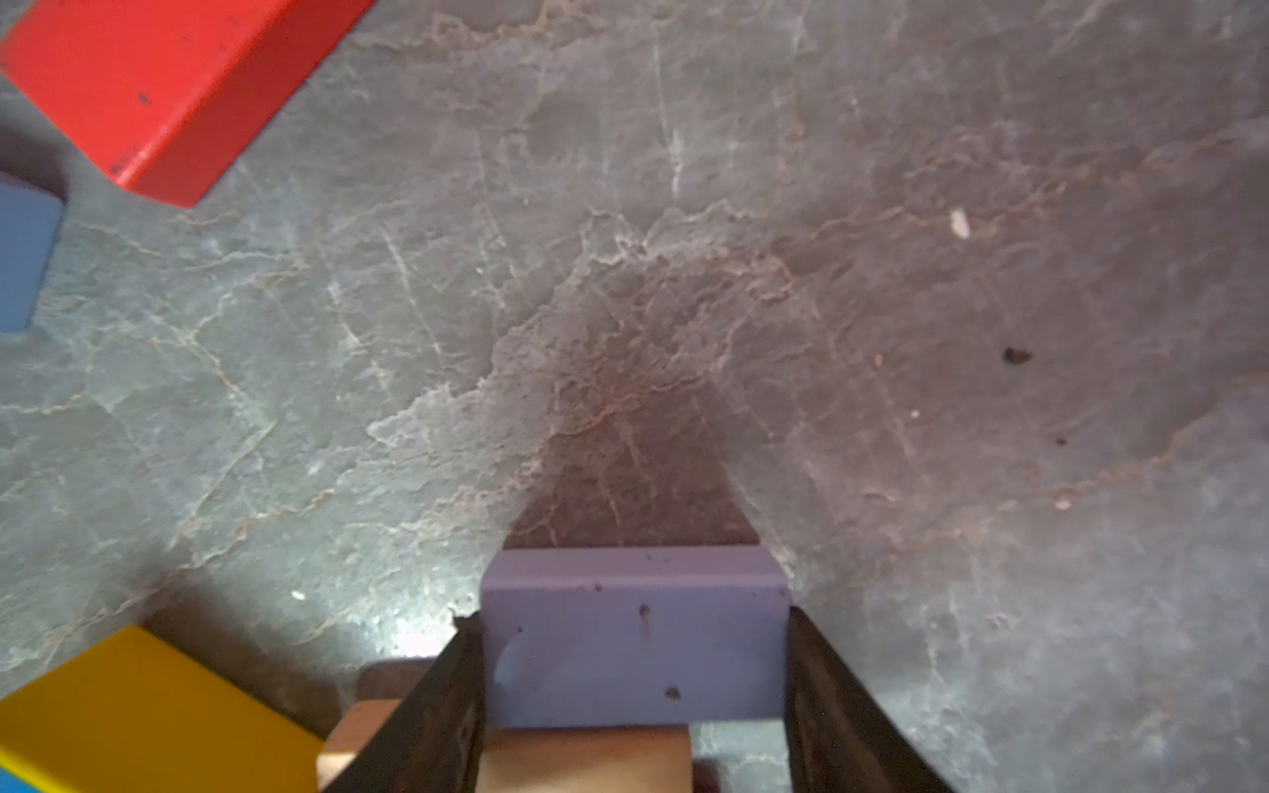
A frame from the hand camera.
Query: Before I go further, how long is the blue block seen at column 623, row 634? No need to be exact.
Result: ~6 cm
